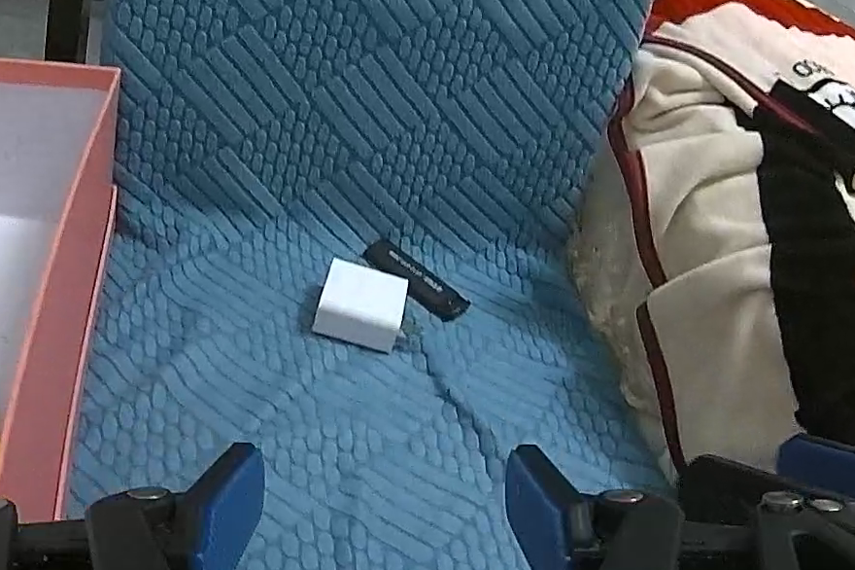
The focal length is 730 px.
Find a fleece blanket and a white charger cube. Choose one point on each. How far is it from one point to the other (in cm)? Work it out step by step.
Fleece blanket: pixel (822, 244), depth ≈ 38.2 cm
White charger cube: pixel (363, 301), depth ≈ 45.4 cm
Gap across the image ≈ 27.8 cm
Depth gap = 45.4 - 38.2 = 7.2 cm
Straight-line distance = √(gap across the image² + depth gap²) = √(27.8² + 7.2²) = 28.7 cm
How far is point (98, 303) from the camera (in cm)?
39.9
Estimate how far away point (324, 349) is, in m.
0.452
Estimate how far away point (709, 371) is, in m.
0.404
